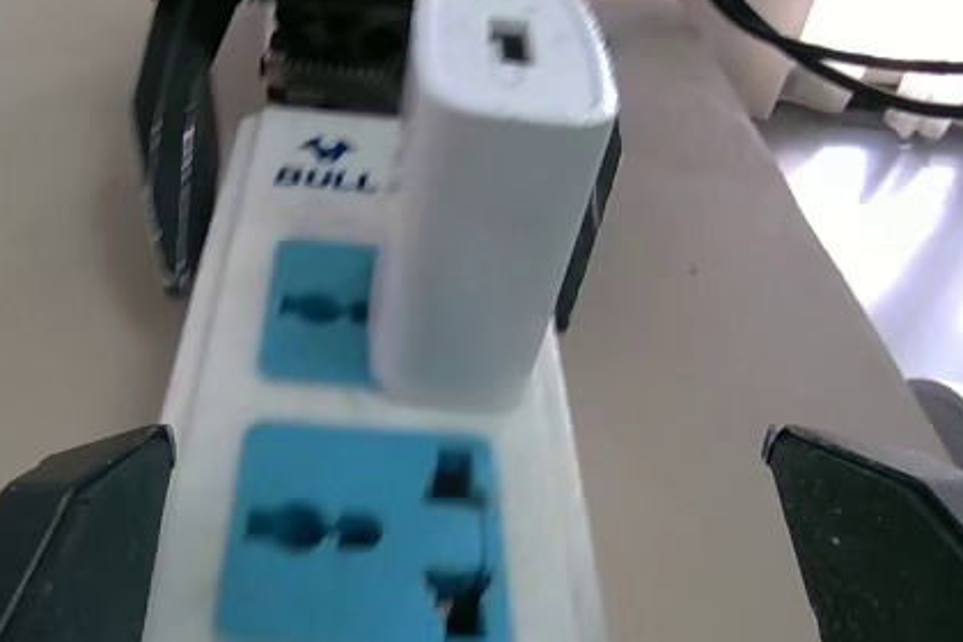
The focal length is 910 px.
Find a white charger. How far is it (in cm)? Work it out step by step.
Location: (512, 88)
Edges: (400, 180), (586, 207)
Size in pixels = sqrt((586 - 400)**2 + (207 - 180)**2) = 188 px
Actual size ~ 2.3 cm
Distance = focal length * actual size / size in pixels = 910 * 2.3 / 188 = 11.1 cm
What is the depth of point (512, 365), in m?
0.12
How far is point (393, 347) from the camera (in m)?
0.12
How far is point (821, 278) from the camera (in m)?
0.21
